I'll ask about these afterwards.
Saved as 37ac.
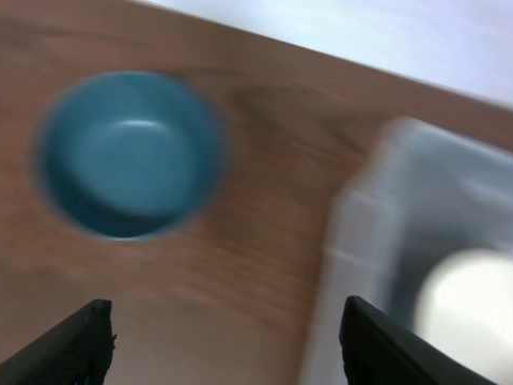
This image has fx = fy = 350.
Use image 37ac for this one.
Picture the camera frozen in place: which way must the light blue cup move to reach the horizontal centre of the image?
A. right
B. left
A
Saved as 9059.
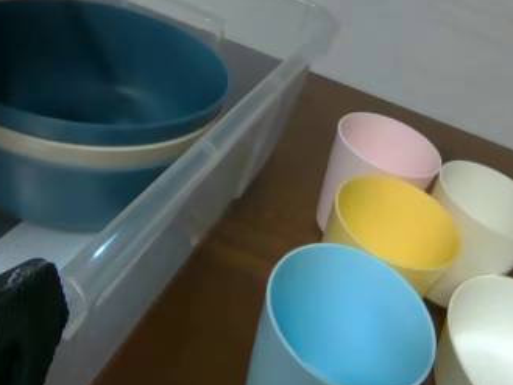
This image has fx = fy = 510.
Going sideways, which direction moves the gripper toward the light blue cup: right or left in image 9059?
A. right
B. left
A
